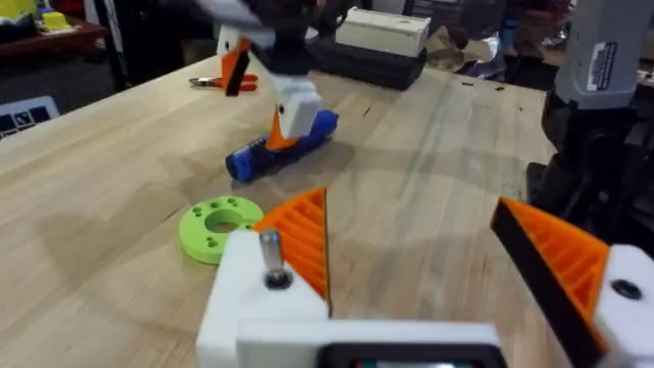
Question: Camera-wise, the point at (273, 169) or the point at (570, 176), which is closer?
1: the point at (273, 169)
2: the point at (570, 176)
Answer: 2

Question: Estimate the distance between the camera and the point at (277, 42).
1: 62.3 centimetres
2: 23.8 centimetres
3: 100.8 centimetres
4: 38.5 centimetres
Answer: 4

Question: Which of the point at (398, 84) and the point at (37, 35) is the camera farther from?
1: the point at (398, 84)
2: the point at (37, 35)
Answer: 2

Question: Less than 64 centimetres from the camera: is that where the point at (502, 290) is?
1: No
2: Yes
Answer: 2

Question: What's the distance to the point at (56, 82) from the camera position?
1: 282.7 centimetres
2: 476.8 centimetres
3: 1356.9 centimetres
4: 804.4 centimetres
Answer: 1

Question: Estimate how far the point at (56, 82) lies from the point at (398, 84) in the physical scene.
1: 93.0 centimetres
2: 168.4 centimetres
3: 304.9 centimetres
Answer: 3

